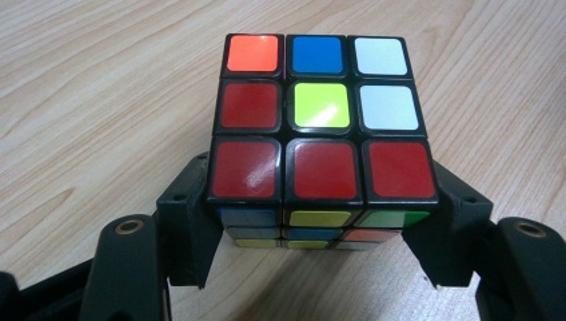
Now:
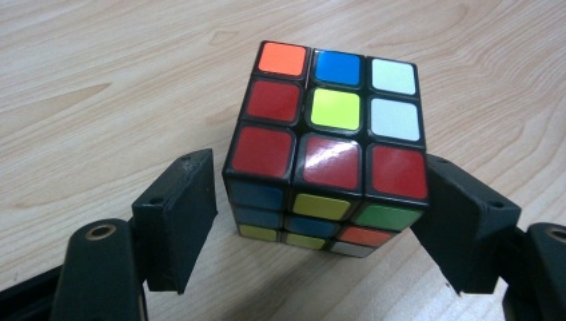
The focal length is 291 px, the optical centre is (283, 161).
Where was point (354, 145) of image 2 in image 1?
moved
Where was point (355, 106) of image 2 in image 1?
moved
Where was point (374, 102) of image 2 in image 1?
moved
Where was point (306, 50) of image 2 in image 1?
moved
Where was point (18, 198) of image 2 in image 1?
out of view
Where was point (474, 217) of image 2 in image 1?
on the gripper
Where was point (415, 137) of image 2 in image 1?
moved
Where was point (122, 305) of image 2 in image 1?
on the gripper
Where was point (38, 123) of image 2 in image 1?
out of view
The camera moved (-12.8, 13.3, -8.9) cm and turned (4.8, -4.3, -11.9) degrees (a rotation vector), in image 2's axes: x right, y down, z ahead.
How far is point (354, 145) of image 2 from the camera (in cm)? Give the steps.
In image 1: it moved, so can't triangulate
Depth by eye ≈ 7.0 cm
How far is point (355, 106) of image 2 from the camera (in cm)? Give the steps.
In image 1: it moved, so can't triangulate
Depth by eye ≈ 7.6 cm
